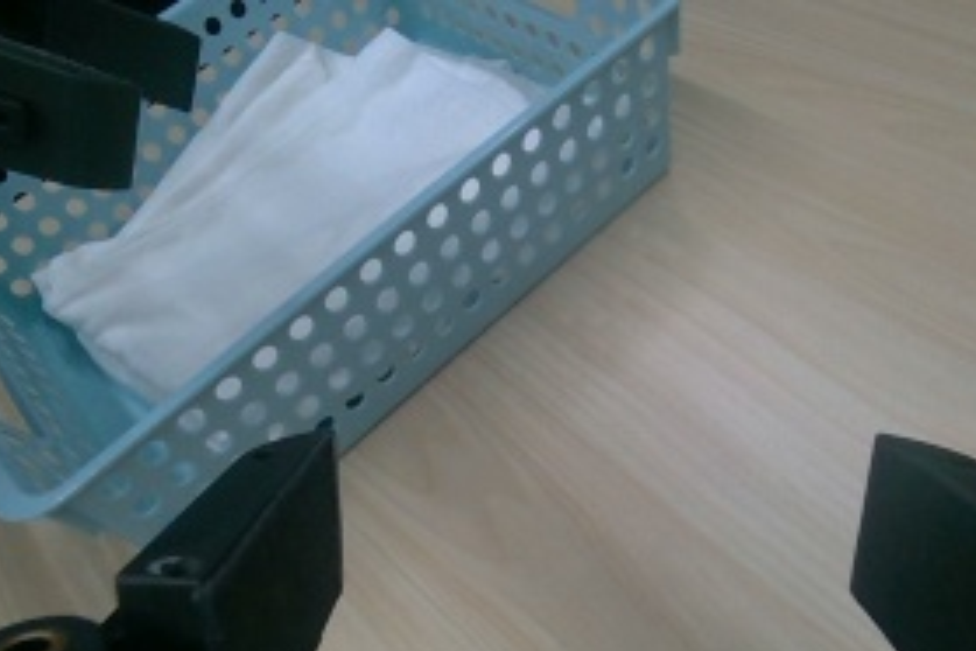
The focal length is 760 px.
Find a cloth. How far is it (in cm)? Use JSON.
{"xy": [337, 131], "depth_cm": 38.3}
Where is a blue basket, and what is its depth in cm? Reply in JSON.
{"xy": [428, 292], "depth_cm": 28.5}
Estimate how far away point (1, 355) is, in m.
0.314
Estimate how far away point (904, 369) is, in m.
0.272
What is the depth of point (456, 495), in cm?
28.6
